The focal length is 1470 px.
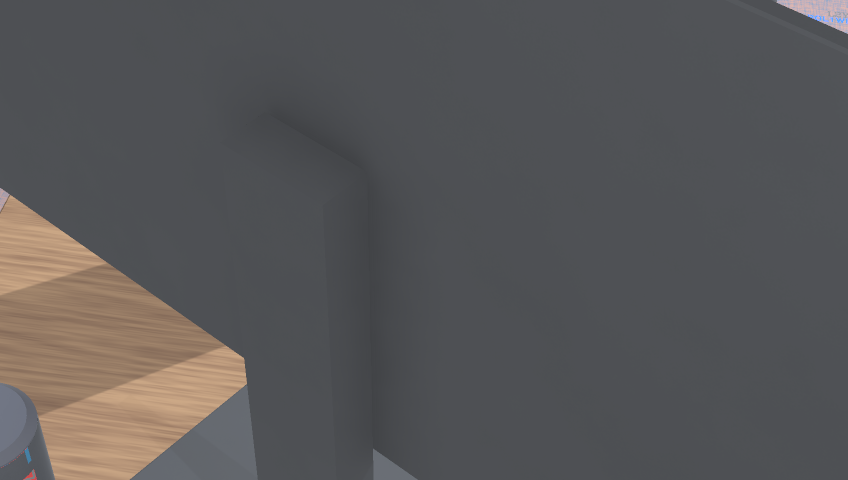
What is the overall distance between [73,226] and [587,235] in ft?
1.204

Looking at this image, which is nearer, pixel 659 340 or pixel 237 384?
pixel 659 340

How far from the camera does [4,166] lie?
795mm

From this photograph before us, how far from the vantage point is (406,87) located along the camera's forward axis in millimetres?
523

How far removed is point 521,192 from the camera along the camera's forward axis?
512 mm

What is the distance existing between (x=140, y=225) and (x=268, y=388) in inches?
4.60

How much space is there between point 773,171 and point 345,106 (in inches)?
7.24

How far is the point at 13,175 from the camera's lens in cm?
79.3

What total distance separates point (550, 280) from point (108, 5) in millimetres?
237

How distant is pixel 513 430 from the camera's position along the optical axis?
599mm

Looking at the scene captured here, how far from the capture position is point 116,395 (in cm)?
84.5

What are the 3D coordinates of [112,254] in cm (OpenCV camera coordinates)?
(-16.2, 0.8, 76.4)

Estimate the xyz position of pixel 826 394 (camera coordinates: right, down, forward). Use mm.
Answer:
(127, 49, 465)

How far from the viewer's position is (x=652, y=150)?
18.00 inches

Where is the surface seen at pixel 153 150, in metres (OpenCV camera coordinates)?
(-0.124, -0.041, 0.673)

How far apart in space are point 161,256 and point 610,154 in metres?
0.321

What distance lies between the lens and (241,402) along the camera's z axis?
83.0cm

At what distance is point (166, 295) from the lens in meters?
0.748

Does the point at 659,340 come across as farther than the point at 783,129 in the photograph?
Yes

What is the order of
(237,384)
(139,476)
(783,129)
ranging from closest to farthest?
(783,129)
(139,476)
(237,384)

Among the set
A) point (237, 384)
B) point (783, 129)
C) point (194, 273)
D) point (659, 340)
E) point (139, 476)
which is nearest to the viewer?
point (783, 129)

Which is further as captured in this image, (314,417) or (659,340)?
(314,417)

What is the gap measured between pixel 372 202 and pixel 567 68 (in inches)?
5.40
